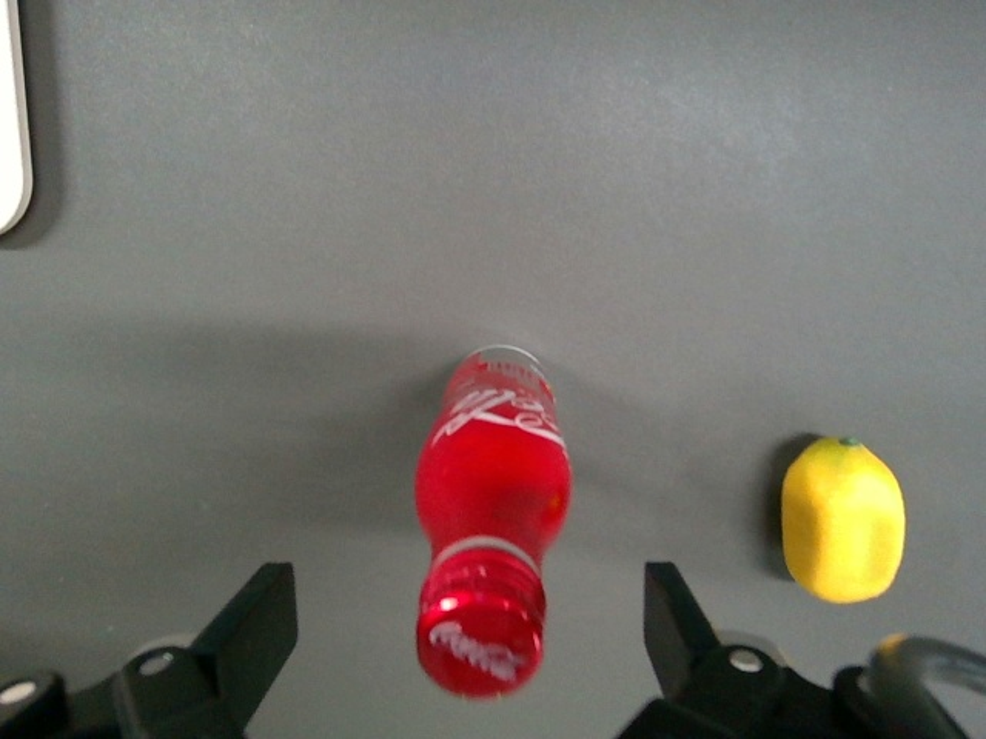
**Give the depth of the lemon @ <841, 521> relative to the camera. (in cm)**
26.4

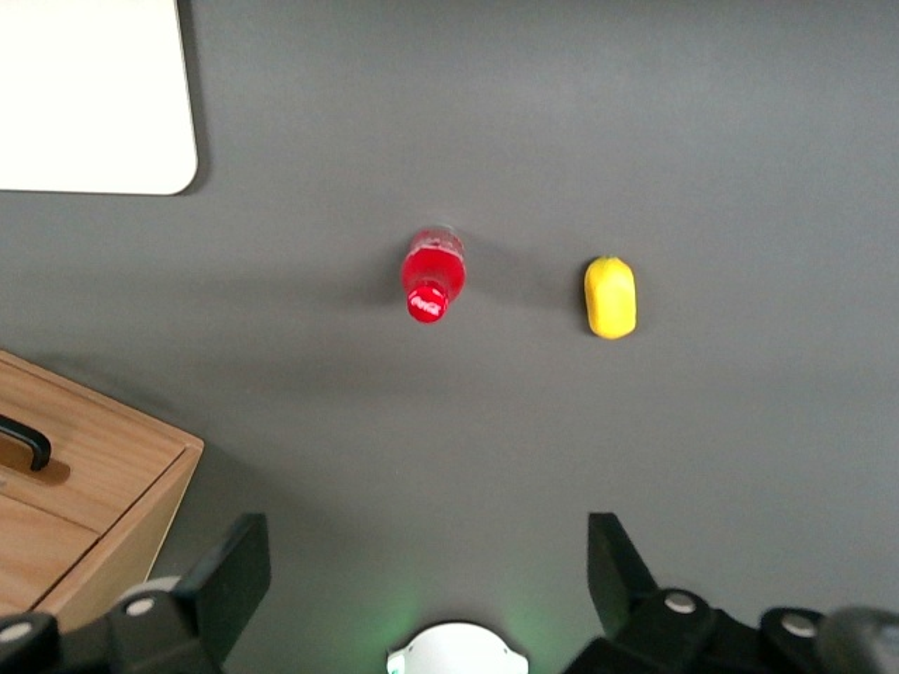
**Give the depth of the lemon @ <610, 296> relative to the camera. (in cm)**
50.6

